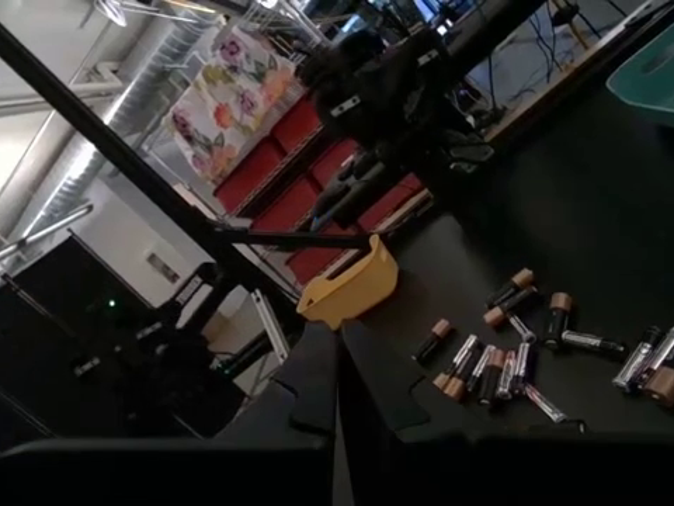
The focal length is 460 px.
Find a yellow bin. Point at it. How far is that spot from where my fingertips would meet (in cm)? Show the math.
Where the fingertips would meet: at (330, 334), depth ≈ 10.9 cm
Yellow bin: at (340, 297), depth ≈ 63.9 cm
Ahead = object depth − fingertip depth = 63.9 − 10.9 = 53.0 cm
Right of the fingertips ≈ 6.6 cm
Down from the fingertips ≈ 3.9 cm
Distance = √(ahead² + right² + down²) = √(53.0² + 6.6² + 3.9²) = 53.6 cm
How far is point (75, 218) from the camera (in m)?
4.409
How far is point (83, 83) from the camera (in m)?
3.828
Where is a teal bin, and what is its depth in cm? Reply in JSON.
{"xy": [670, 82], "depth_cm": 44.4}
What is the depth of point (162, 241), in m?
4.412
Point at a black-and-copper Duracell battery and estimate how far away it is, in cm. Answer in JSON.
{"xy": [560, 301], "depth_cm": 34.8}
